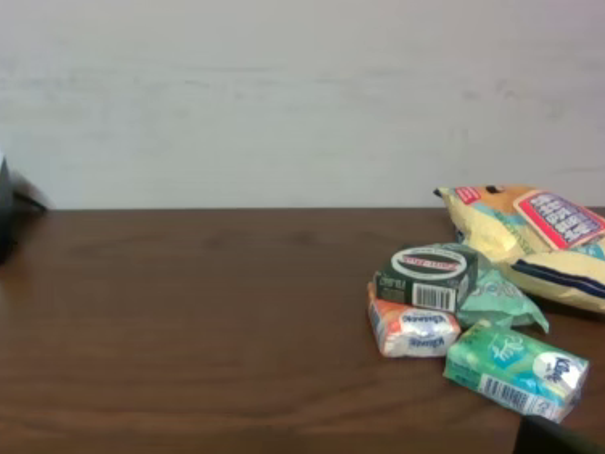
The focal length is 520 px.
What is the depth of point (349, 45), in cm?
53.9
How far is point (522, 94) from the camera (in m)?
0.571
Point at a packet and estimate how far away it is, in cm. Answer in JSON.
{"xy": [528, 375], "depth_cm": 32.3}
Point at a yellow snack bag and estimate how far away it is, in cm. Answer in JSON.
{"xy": [555, 226], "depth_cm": 45.3}
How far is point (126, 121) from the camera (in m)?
0.569
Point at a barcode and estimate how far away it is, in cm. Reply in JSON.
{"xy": [432, 297], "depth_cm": 38.4}
